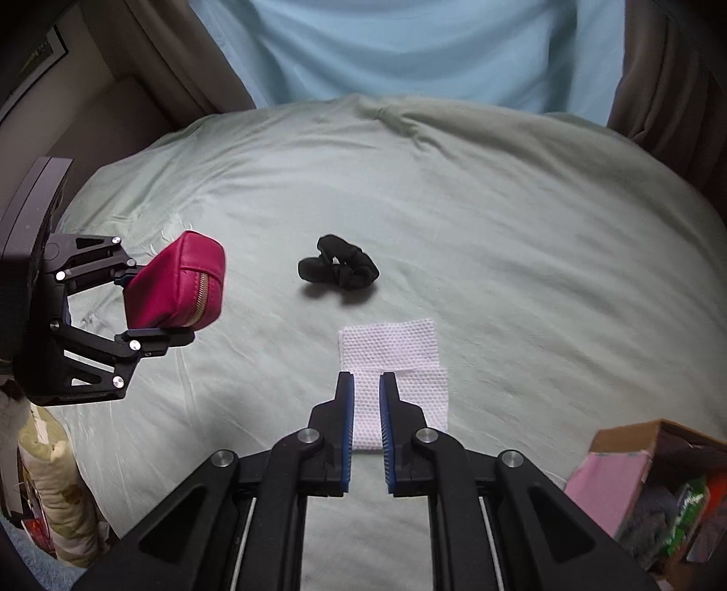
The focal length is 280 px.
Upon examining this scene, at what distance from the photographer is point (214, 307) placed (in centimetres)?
15.5

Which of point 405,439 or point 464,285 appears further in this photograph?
point 464,285

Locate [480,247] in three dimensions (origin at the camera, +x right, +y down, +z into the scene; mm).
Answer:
(123, -68, 274)

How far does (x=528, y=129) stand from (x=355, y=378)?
42.2 centimetres

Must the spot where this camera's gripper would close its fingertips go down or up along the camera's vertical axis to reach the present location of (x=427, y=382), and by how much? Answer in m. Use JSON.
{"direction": "down", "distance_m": 0.024}

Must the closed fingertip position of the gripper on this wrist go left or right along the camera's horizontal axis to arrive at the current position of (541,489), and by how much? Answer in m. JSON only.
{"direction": "right", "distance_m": 0.044}

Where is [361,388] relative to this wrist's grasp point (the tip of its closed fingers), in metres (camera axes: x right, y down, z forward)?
(-0.004, 0.032, 0.111)

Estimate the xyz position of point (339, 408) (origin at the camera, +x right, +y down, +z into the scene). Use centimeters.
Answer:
(-0.9, 3.4, 9.4)

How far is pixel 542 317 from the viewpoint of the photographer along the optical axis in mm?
229

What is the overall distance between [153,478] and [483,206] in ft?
1.77

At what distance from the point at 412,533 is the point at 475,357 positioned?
0.542ft

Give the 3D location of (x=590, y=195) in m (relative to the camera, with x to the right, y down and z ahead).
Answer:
(0.307, -0.157, 0.263)

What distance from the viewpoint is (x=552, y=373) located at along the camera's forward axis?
20.6 cm

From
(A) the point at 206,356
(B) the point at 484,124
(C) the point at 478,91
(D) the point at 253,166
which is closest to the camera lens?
(A) the point at 206,356

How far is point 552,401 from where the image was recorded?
0.20m

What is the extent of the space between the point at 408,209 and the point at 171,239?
0.42m

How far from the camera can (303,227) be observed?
340 mm

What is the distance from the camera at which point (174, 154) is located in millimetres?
596

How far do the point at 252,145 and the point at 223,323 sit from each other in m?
0.42

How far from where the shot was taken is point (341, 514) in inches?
7.69

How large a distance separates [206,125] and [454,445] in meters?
0.99

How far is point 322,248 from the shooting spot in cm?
28.1

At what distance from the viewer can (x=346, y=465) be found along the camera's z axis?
0.07 m

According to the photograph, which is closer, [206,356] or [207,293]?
[207,293]

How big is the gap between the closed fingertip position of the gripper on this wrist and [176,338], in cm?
12.3

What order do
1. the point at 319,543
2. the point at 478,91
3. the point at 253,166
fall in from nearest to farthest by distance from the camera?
the point at 319,543 → the point at 253,166 → the point at 478,91

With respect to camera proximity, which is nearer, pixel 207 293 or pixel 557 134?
pixel 207 293
